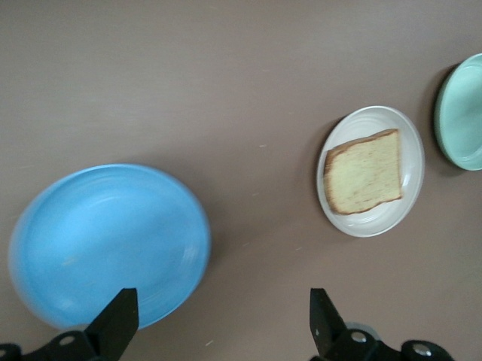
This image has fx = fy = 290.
The forward distance from the fingertips along the tool axis to the bread slice is 28.5 cm.
Measured sideways from the fingers, the position of the bread slice is 19.1 cm to the right.
The TCP must translate sideways to align with the blue plate at 113,227, by 14.2 cm to the left.
Going by the hand-eye camera, the hand must shift toward the bread slice up.
